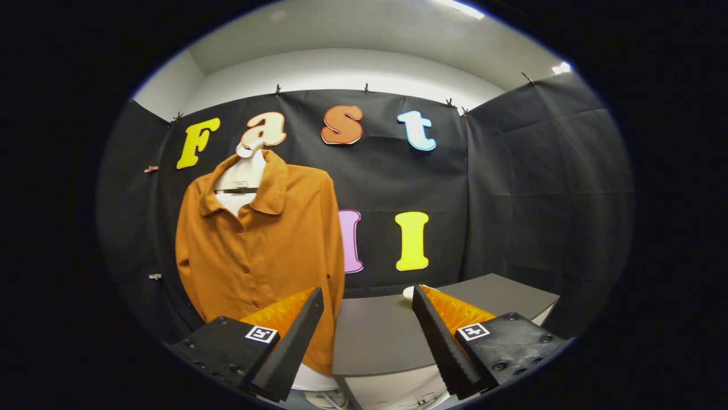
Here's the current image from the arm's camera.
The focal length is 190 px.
<question>Quick one: depth of the grey table at (387,330) in centimeters?</question>
<answer>Approx. 30.3 cm.</answer>
<question>I want to know how far the orange-brown buttoned shirt at (261,245) is from the camera. (Unit: centimeters)</question>
<answer>Approx. 32.2 cm.</answer>
<question>what depth is the white mannequin torso at (242,176) at
(Unit: centimeters)</question>
<answer>Approx. 34.8 cm.</answer>
<question>what depth is pixel (311,154) at
(Unit: centimeters)</question>
<answer>Approx. 79.2 cm.</answer>
<question>From this vantage point, how far off is pixel (340,108) in centimeters?</question>
<answer>Approx. 82.0 cm.</answer>
<question>Let me know how far beyond pixel (264,256) pixel (364,124) sits along the viewing direction. (Unit: centimeters)</question>
<answer>Approx. 52.3 cm.</answer>
<question>I need to know: is pixel (318,123) over 59 cm from the camera? Write 1 for yes and 0 for no.</question>
<answer>1</answer>
<question>Tell me the distance from the viewpoint to pixel (282,86). (Unit: centimeters)</question>
<answer>Approx. 78.0 cm.</answer>
